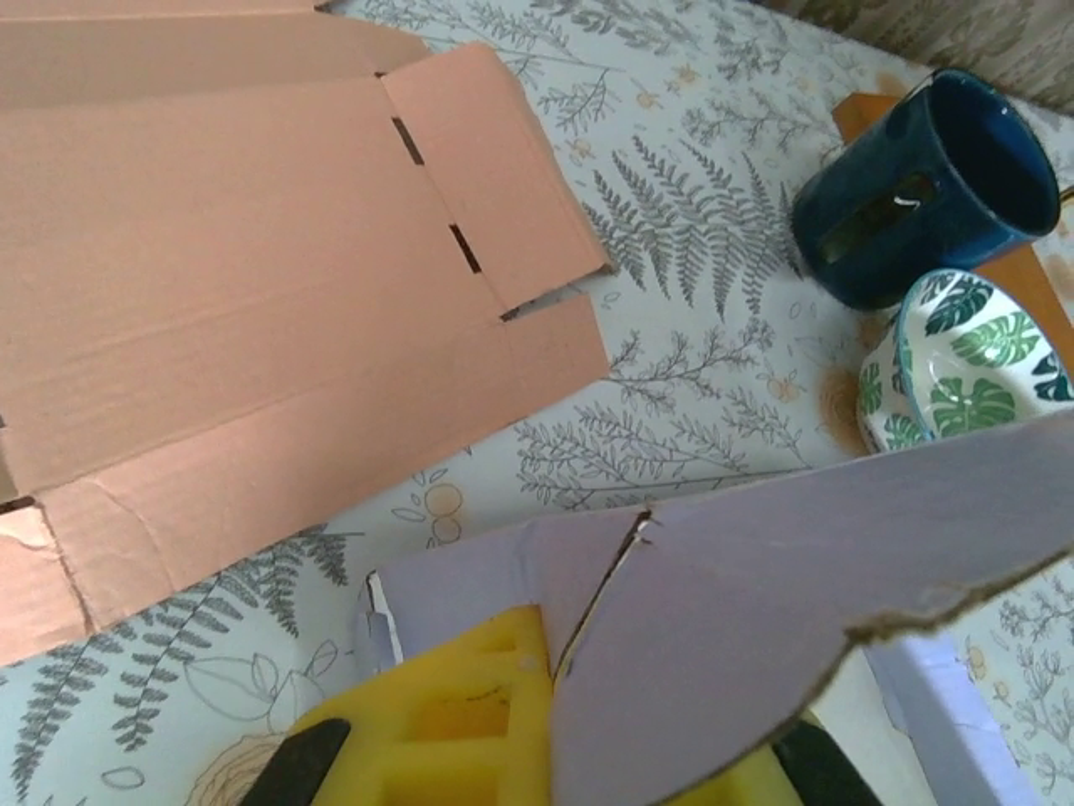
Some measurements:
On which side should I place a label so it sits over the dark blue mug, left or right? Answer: right
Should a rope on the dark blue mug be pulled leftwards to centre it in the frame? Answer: yes
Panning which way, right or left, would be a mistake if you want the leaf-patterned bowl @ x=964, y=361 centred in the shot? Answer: left
